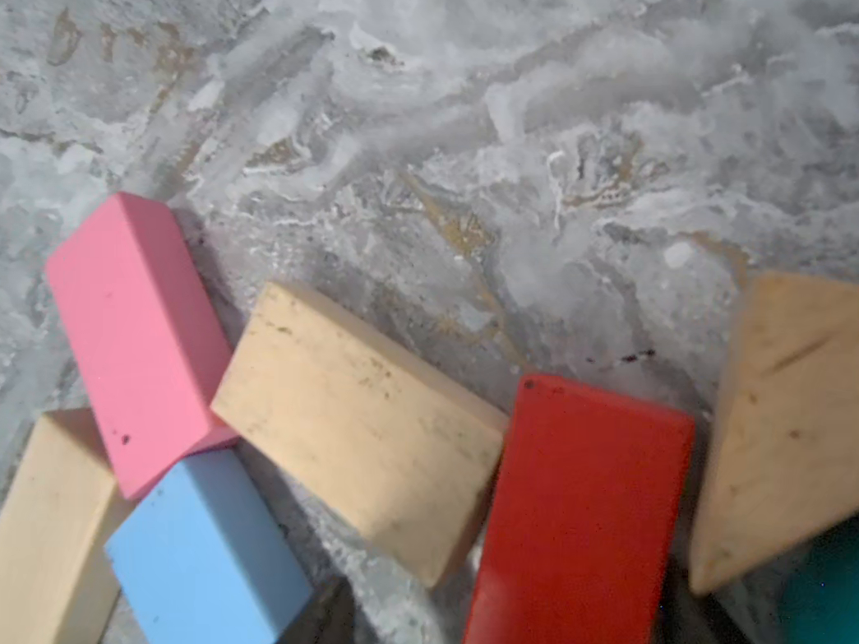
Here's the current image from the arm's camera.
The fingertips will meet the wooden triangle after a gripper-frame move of 40 mm to the right, 48 mm up and 9 mm back.
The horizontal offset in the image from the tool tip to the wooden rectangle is 27 mm to the left.
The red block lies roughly 23 mm from the fingertips.
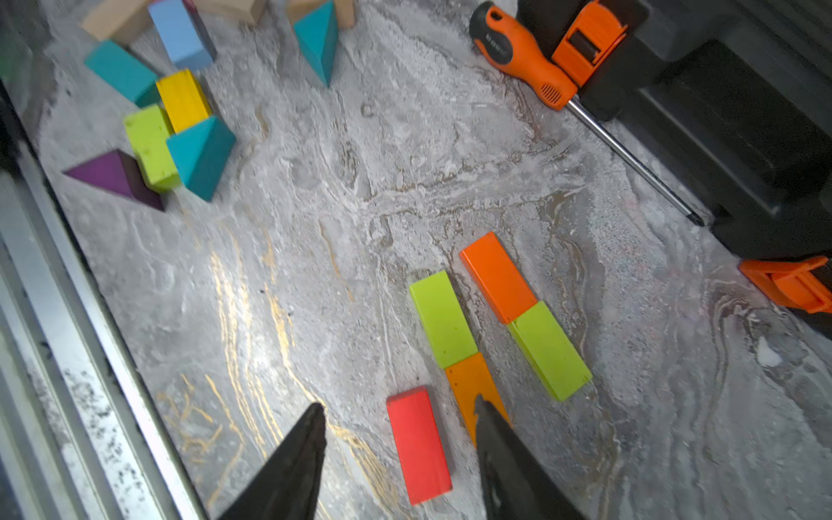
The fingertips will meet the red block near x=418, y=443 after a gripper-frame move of 9 mm to the right, 104 mm down and 59 mm forward.
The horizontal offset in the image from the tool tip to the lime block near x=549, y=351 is 104 mm to the right.
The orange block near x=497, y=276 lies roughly 146 mm from the fingertips.
